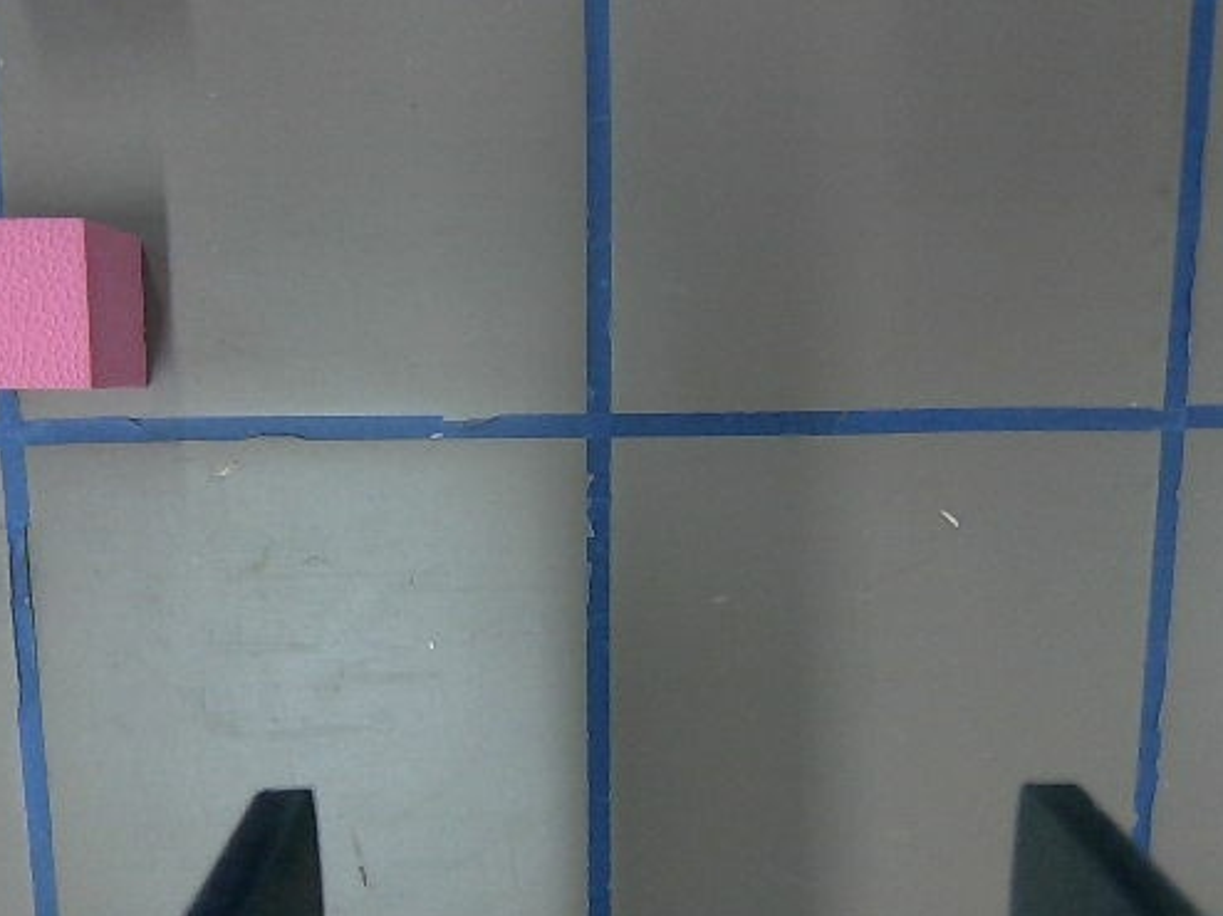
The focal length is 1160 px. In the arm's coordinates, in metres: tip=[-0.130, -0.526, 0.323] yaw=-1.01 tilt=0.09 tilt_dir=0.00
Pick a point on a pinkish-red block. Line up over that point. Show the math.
Pinkish-red block: at (30, 305)
Spot straight below the gripper: (592, 515)
Gap right in the image ≈ -0.198 m
Gap up in the image ≈ 0.085 m
Image right, in the arm's axes = (cos(yaw), sin(yaw)) = (cos(-1.01), sin(-1.01)) = (0.532, -0.847)
Image up, in the arm's axes = (-sin(yaw), cos(yaw)) = (0.847, 0.532)
Move = gap right · image right + gap up · image up = -0.198 · (0.532, -0.847) + 0.085 · (0.847, 0.532) = (-0.033, 0.213) m
Target = tip + move = (-0.130, -0.526) + (-0.033, 0.213) = (-0.163, -0.313) m
Distance to move = √((-0.033)² + 0.213²) = 0.216 m
Lined up before the move (within 0.02 m)? 0.216 ≥ 0.02, so no
